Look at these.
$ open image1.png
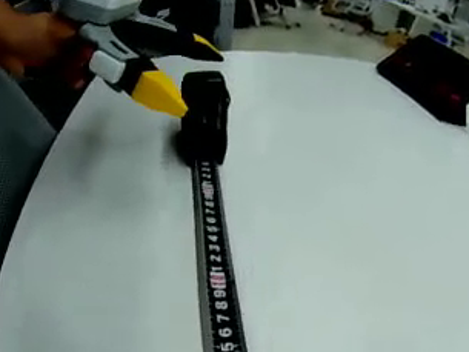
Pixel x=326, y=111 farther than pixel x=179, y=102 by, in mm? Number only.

196

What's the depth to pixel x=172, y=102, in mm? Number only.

245

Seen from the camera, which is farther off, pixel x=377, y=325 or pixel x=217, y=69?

pixel x=217, y=69

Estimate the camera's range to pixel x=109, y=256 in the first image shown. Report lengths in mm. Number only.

245

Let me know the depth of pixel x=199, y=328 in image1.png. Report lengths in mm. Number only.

197

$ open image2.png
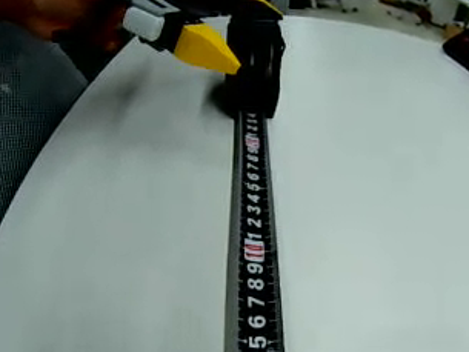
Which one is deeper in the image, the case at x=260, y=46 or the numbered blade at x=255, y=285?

case

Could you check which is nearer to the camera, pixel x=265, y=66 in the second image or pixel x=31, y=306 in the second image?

pixel x=31, y=306 in the second image

